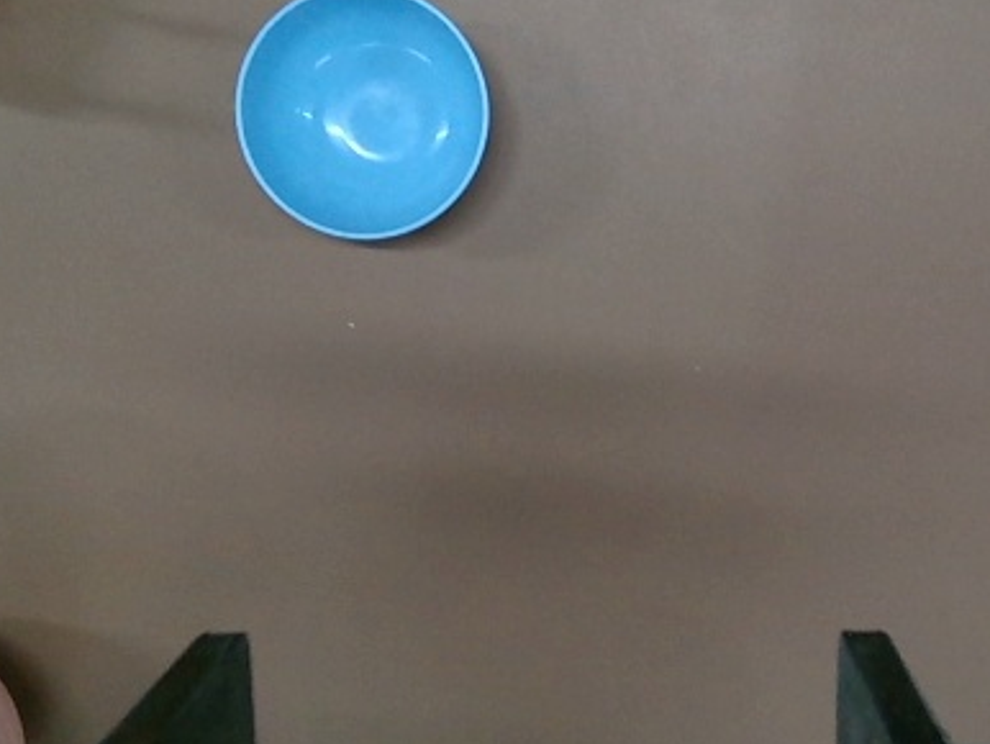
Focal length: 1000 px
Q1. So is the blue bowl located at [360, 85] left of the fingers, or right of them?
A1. left

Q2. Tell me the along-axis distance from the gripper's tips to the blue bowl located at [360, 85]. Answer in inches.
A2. about 16.1 in

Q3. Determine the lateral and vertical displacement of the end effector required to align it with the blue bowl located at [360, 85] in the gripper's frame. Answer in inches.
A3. 5.2 in left and 5.3 in up

